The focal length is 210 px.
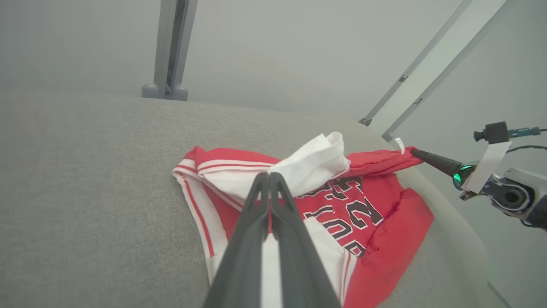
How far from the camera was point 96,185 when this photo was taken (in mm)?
187

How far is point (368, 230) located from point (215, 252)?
0.22m

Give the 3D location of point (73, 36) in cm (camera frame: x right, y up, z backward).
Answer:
(-39.3, 24.9, -39.1)

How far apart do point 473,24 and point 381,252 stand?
1.03 meters

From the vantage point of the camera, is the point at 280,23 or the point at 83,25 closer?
the point at 83,25

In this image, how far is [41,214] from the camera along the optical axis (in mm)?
152

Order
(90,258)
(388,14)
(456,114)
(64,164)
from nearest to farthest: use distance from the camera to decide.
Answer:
(90,258) → (64,164) → (388,14) → (456,114)

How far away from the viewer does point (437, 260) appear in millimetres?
352

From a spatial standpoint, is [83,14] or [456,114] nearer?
[83,14]

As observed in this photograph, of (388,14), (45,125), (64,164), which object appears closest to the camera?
(64,164)

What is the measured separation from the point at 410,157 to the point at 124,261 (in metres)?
0.44

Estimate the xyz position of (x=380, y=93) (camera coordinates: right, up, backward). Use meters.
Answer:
(0.558, 0.357, -1.077)

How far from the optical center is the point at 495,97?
78.9 cm

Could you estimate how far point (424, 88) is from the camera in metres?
0.93

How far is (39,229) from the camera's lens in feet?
0.48

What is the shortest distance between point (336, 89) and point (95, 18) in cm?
80.1

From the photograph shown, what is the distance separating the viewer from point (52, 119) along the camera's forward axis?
0.714 feet

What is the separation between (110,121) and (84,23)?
30.7cm

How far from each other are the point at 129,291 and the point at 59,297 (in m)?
0.04

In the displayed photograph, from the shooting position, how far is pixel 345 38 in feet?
2.36

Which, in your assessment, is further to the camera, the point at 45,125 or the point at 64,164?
the point at 45,125

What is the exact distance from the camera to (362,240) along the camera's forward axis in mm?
282

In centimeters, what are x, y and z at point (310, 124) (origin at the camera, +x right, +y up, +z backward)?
(9.1, 9.4, -51.9)
